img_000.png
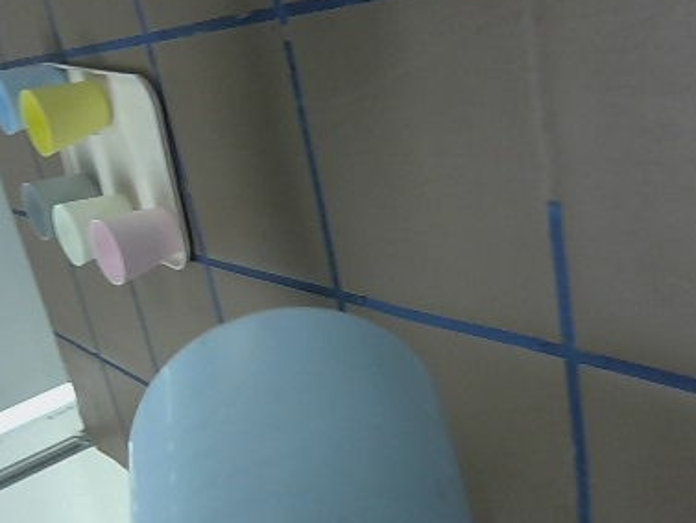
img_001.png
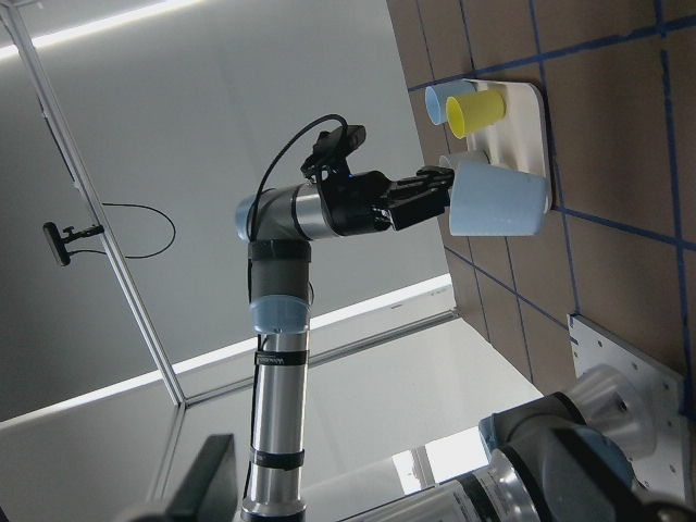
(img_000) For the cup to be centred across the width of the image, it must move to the right.
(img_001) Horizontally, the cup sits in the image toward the right.
